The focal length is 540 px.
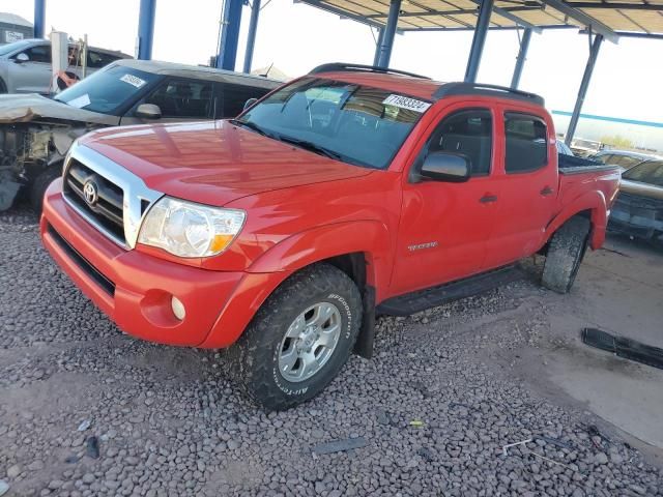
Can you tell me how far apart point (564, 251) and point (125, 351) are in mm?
4471

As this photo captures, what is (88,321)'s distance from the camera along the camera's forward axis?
3592 mm

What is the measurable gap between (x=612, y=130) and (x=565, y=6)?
29.2 m

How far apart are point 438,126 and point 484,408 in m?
1.86

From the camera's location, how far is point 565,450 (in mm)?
3141

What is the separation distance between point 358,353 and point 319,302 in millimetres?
673

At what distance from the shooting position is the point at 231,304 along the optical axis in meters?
2.55

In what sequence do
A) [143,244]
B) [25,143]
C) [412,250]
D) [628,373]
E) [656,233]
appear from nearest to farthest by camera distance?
1. [143,244]
2. [412,250]
3. [628,373]
4. [25,143]
5. [656,233]

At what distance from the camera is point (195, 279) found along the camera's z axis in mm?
2484

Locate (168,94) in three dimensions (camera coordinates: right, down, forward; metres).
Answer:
(-1.86, -1.75, 6.10)

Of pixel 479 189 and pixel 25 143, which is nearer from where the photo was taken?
pixel 479 189

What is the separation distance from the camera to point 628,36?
18000mm

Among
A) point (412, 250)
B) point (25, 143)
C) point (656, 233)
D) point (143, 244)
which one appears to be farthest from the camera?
point (656, 233)

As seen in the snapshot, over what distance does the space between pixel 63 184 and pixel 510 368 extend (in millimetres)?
3403

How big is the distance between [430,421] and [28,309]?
108 inches

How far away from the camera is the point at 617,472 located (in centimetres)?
302

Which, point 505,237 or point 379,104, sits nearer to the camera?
point 379,104

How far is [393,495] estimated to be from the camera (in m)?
2.58

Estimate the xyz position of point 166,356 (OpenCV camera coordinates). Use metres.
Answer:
(-1.04, 0.68, 3.37)

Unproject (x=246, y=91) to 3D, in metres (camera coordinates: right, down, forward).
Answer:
(-1.10, -2.02, 6.88)

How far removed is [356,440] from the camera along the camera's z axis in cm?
293

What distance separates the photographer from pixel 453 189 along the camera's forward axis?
143 inches

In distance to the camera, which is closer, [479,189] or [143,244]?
[143,244]
